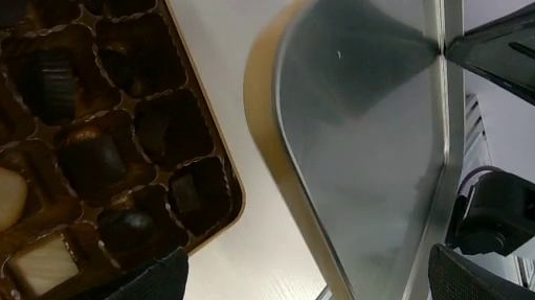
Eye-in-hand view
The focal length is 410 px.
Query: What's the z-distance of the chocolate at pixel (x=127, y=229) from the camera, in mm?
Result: 231
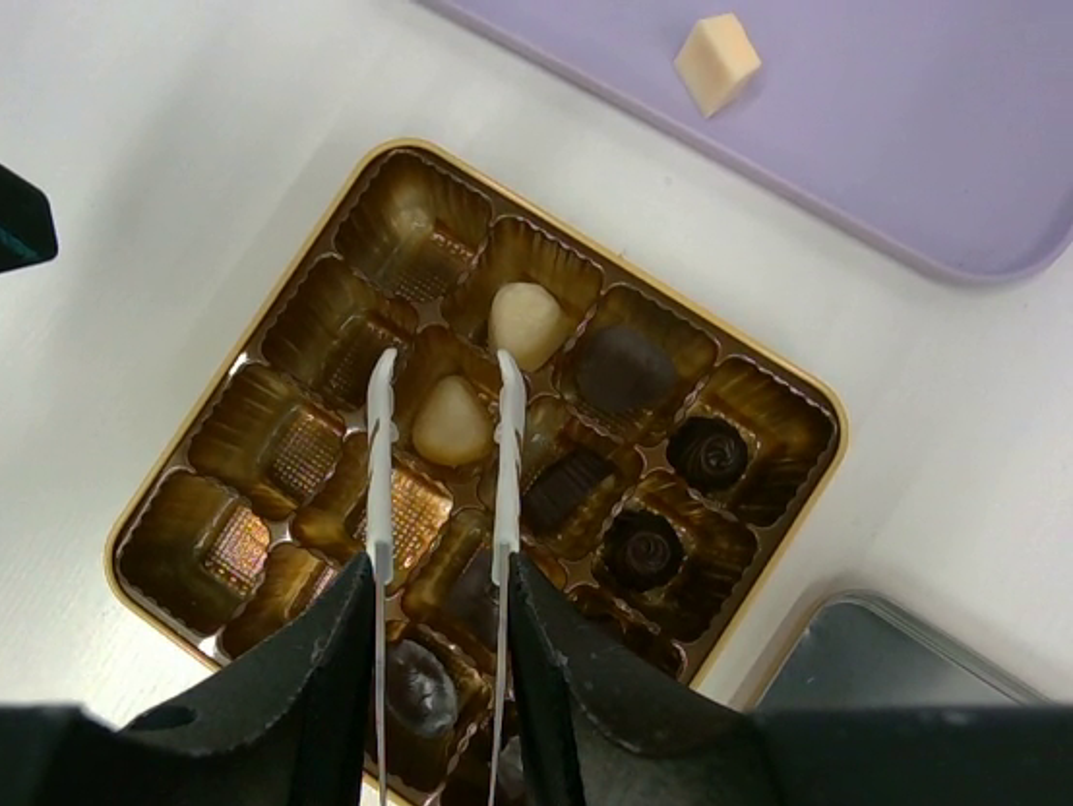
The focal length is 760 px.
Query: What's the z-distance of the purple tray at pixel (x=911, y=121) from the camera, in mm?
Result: 290
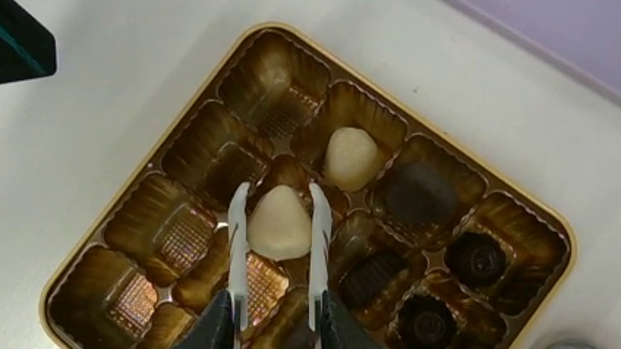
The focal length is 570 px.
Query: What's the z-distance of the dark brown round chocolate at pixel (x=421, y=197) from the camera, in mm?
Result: 261
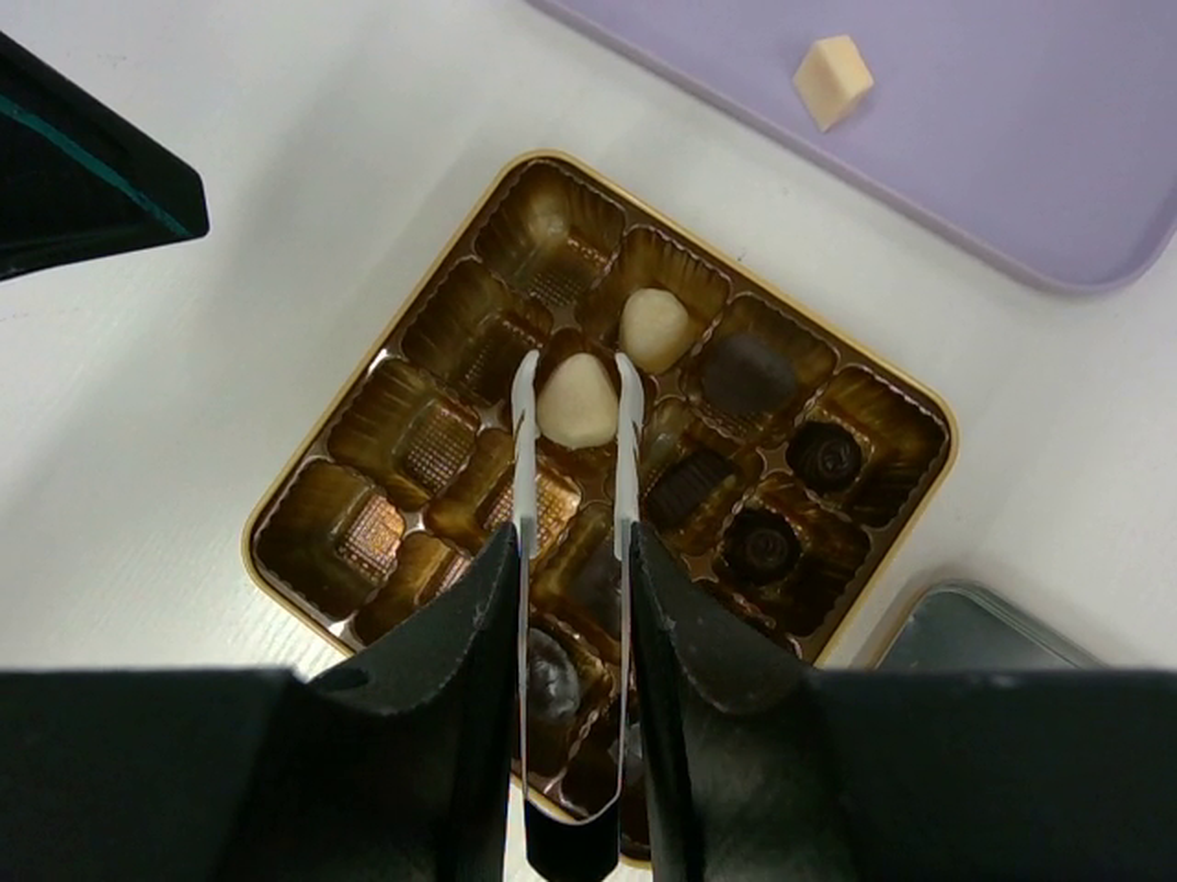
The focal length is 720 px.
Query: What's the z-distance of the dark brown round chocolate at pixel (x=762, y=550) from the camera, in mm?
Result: 238
